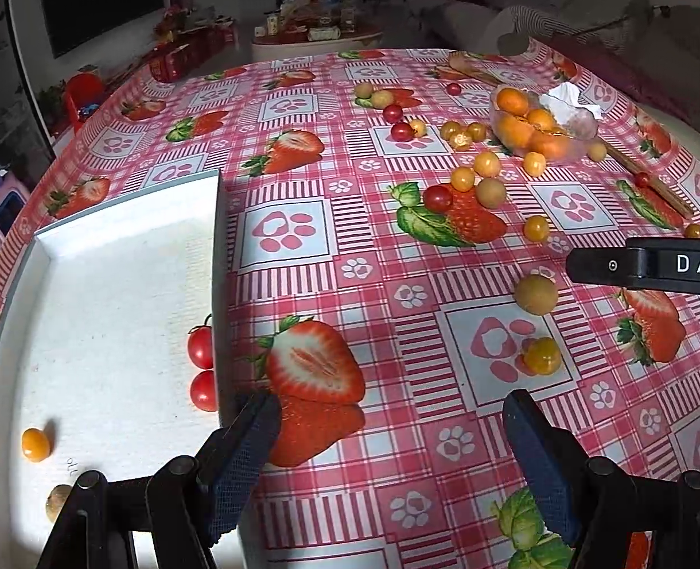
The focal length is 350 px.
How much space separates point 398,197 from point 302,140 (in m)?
0.138

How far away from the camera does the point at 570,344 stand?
18.7 cm

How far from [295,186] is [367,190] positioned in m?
0.063

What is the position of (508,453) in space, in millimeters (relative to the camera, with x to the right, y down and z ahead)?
(78, 85, 151)

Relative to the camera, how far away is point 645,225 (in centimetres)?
25.6

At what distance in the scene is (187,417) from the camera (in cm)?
16.9

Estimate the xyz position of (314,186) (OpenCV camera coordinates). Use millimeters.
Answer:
(-32, -83, 294)

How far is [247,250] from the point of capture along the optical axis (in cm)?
25.0

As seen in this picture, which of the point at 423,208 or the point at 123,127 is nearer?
the point at 423,208

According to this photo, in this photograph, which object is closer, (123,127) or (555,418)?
(555,418)

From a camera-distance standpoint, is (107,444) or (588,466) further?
(107,444)

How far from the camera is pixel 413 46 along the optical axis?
2392 millimetres

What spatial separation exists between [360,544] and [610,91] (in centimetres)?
63.6

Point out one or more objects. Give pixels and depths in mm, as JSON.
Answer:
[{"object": "white tray", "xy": [101, 275], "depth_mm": 239}, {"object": "patterned desk", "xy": [365, 275], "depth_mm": 230}]

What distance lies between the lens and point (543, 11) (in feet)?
3.556

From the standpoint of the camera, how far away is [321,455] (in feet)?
0.527

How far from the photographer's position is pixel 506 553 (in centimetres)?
11.9

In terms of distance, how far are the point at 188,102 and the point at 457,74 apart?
0.439 meters
